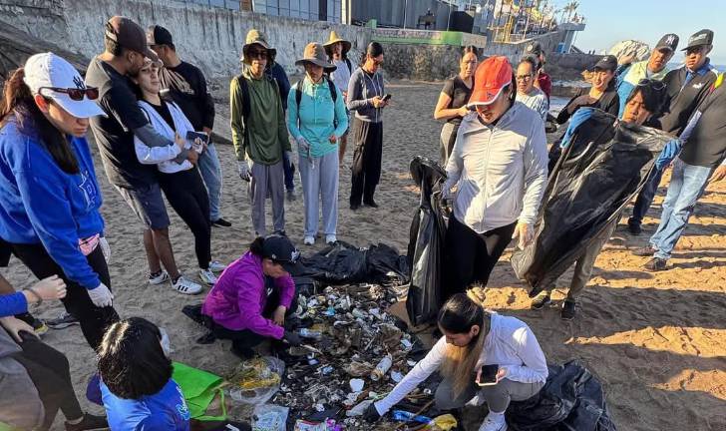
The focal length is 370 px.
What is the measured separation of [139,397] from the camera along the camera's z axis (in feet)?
4.78

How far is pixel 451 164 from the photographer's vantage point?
282 cm

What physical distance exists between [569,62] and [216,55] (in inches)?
1505

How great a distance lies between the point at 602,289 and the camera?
4016 millimetres

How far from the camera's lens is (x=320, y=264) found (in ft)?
12.9

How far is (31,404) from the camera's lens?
170 cm

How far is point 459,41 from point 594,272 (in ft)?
85.8

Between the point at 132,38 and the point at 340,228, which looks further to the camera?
the point at 340,228

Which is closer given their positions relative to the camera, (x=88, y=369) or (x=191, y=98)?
(x=88, y=369)

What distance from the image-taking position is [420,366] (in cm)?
220

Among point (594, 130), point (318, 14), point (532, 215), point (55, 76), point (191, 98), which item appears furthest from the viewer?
point (318, 14)

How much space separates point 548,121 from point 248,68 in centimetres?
386

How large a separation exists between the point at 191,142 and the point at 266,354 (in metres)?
1.89

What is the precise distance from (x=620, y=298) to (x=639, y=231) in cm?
195

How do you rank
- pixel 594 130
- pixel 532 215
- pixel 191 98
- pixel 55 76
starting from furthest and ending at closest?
1. pixel 191 98
2. pixel 594 130
3. pixel 532 215
4. pixel 55 76

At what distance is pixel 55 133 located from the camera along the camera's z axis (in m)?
1.77

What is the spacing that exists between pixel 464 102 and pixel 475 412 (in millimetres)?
3302

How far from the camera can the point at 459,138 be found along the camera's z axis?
270cm

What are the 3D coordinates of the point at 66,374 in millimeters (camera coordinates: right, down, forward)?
(-1655, 887, 2068)

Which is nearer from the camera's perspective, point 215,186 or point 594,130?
point 594,130

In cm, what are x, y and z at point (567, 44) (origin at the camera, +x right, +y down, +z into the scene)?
(3534, -2950, 6394)

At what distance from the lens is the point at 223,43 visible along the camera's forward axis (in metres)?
16.2

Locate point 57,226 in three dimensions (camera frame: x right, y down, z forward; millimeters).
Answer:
(-1513, 57, 1835)
